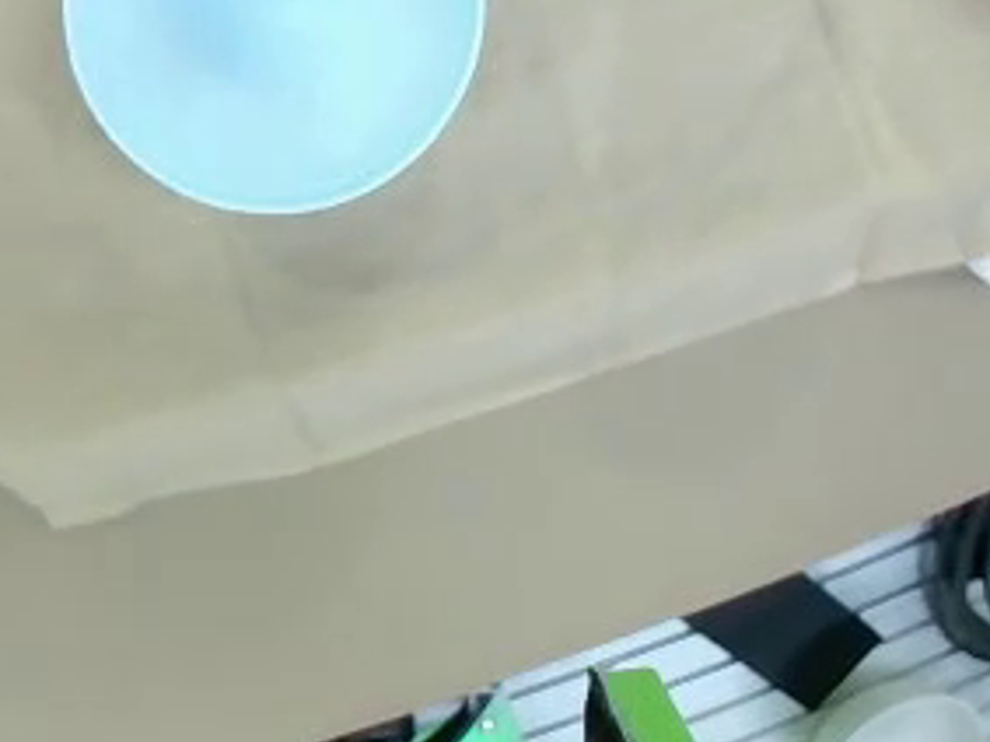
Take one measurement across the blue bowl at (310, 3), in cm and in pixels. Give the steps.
Physical size ≈ 11.5 cm
Endpoints: (64, 3), (484, 3)
Size in the image = 484 − 64 = 420 px
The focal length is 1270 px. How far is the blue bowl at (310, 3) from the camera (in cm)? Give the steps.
Depth = focal length × physical size ÷ size in the image = 1270 × 11.5 ÷ 420 = 34.8 cm
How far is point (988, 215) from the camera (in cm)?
43.9
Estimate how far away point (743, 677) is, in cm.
66.0
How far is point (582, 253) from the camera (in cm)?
40.6
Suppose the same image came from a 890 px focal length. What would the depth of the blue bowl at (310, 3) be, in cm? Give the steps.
Depth = focal length × physical size ÷ size in the image = 890 × 11.5 ÷ 420 = 24.4 cm
